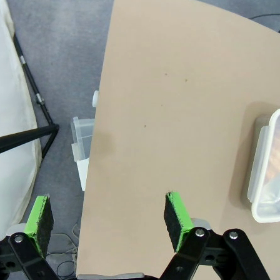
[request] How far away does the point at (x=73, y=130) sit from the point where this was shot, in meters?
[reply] The point at (x=73, y=130) sits about 1.170 m away.
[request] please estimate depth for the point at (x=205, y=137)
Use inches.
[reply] Roughly 14.0 in from the viewpoint.
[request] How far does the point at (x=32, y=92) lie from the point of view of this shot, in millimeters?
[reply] 1138 mm from the camera.
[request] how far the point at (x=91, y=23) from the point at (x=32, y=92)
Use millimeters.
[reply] Estimated: 512 mm.
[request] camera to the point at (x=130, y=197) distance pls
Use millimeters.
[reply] It's 352 mm away.
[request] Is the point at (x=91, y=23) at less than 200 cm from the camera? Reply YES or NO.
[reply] YES
